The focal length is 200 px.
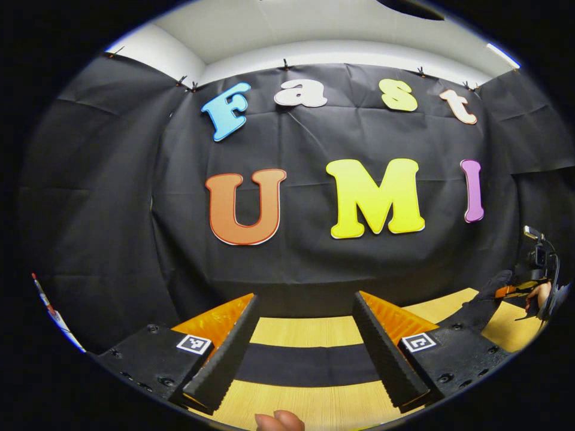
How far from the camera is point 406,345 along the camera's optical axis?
0.054 m

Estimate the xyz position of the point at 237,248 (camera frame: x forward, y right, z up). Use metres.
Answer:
(0.631, -0.172, -0.127)

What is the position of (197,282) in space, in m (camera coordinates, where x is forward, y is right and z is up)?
(0.664, -0.363, -0.295)

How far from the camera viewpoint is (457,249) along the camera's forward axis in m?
0.475

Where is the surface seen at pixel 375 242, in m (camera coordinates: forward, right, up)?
(0.558, 0.278, -0.099)

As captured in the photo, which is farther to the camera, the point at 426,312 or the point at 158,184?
the point at 158,184

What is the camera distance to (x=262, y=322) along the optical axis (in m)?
0.566

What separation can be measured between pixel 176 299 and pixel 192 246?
30.9 cm

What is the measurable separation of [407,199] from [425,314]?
483 millimetres

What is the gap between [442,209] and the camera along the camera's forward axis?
49.7cm

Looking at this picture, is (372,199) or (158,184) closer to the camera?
(372,199)

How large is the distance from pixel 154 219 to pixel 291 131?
0.666 m

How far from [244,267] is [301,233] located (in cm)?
23.8

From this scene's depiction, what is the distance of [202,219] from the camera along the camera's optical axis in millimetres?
661

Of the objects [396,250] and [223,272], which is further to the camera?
[223,272]

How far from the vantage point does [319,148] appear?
23.92 inches

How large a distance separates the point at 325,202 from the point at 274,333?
0.503m

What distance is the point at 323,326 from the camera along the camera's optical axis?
1.717 feet

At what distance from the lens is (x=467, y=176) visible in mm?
457

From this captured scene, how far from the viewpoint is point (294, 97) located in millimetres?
627

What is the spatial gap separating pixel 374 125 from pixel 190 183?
73.7 cm
